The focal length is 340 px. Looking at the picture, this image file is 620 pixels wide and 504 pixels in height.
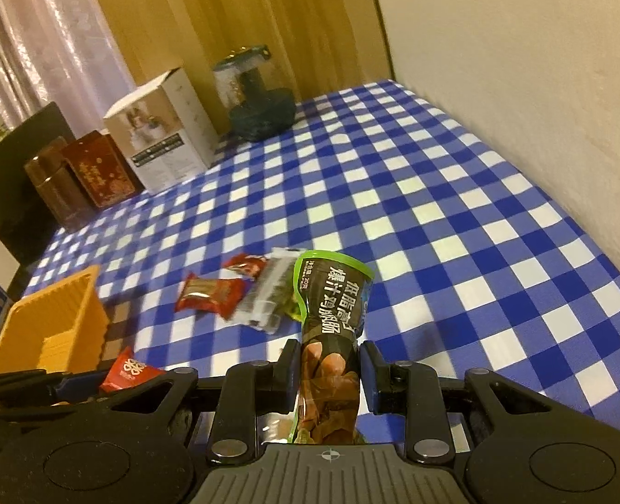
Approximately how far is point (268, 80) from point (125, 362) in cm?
49.7

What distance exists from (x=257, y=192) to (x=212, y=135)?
26.2 centimetres

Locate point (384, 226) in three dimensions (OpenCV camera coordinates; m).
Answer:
(0.077, -0.026, 0.348)

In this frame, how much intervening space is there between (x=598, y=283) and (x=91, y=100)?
70.76 inches

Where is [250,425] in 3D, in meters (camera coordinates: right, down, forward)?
(-0.013, 0.036, 0.065)

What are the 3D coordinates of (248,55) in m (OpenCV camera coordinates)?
(-0.106, -0.327, 0.504)

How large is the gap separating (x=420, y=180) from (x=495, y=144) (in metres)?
0.124

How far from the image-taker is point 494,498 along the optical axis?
0.038 m

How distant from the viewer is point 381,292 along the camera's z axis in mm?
290

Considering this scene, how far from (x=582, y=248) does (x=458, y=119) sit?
0.983ft

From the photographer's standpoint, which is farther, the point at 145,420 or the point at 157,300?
the point at 157,300

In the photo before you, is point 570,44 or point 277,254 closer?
point 570,44

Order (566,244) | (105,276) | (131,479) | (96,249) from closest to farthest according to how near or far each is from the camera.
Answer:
(131,479) < (566,244) < (105,276) < (96,249)

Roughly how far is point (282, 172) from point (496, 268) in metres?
0.330

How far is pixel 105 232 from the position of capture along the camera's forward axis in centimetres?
57.0

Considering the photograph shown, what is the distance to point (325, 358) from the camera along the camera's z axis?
13.3 centimetres

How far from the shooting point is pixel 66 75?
1.158 meters

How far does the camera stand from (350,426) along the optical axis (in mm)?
124

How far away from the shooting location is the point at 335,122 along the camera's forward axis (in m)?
0.566

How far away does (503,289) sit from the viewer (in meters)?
0.249

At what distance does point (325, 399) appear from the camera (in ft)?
0.409

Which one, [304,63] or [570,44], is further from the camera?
[304,63]

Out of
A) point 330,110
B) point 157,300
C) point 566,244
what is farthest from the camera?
point 330,110
